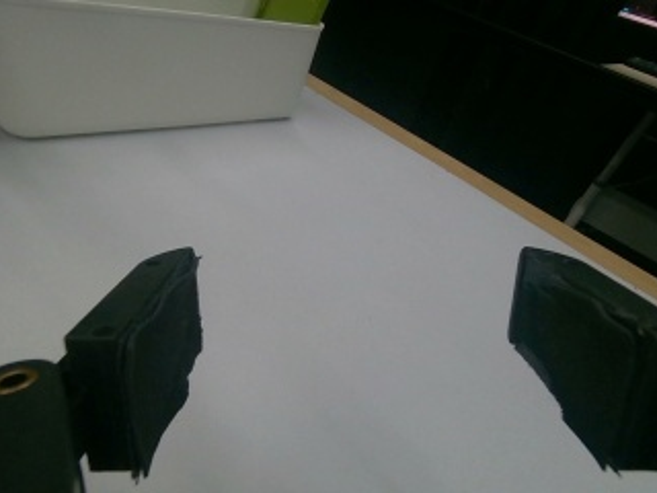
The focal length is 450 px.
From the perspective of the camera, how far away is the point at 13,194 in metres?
0.26

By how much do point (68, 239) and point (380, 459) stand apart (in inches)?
7.84

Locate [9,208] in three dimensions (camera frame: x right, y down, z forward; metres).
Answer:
(-0.183, -0.022, 0.249)

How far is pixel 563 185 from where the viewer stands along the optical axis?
1732mm

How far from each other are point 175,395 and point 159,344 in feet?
0.04

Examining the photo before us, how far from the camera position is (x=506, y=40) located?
3.607 feet

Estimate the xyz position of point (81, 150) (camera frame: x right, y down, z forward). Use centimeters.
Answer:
(-17.8, -6.9, 31.5)

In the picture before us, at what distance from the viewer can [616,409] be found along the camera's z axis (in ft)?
0.23

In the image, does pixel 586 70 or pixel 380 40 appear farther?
pixel 380 40

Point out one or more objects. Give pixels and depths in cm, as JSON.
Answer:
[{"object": "bin", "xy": [136, 70], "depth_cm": 32.0}]

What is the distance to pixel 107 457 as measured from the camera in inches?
2.59

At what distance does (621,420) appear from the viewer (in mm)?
69

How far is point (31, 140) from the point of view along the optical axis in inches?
12.05

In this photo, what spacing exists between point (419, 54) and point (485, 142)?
1.430 ft

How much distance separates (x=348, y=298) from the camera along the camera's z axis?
0.27 m

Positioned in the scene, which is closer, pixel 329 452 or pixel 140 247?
pixel 329 452

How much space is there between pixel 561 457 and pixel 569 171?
172.2 cm

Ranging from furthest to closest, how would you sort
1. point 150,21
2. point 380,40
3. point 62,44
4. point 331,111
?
1. point 380,40
2. point 331,111
3. point 150,21
4. point 62,44
